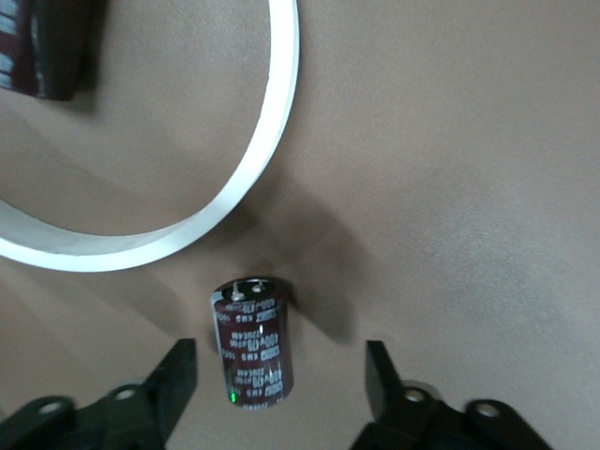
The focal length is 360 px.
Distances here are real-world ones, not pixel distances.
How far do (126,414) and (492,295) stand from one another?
0.483 ft

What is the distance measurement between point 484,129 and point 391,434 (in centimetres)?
11.3

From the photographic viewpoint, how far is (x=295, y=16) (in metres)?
0.122

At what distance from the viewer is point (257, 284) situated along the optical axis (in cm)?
15.3

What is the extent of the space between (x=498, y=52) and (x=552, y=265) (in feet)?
0.299

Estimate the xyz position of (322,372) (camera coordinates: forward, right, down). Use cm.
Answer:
(17.5, 1.0, 6.9)

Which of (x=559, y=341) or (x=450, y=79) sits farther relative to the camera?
(x=559, y=341)

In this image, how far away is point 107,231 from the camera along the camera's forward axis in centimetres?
15.8

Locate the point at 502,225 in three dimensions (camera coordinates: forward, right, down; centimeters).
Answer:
(15.0, 8.3, -0.1)

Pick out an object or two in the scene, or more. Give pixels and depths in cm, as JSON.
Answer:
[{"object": "white curved bracket", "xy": [225, 188], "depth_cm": 12.6}]

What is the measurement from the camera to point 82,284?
0.166m

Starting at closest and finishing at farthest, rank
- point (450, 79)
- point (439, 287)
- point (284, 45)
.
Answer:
point (284, 45), point (450, 79), point (439, 287)

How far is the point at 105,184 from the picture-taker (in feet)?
0.498

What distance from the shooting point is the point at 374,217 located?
15.1 centimetres

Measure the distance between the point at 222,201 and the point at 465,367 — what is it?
0.137 meters

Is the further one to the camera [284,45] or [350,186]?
[350,186]

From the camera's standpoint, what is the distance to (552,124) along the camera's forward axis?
138 mm

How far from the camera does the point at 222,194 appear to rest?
0.417 ft
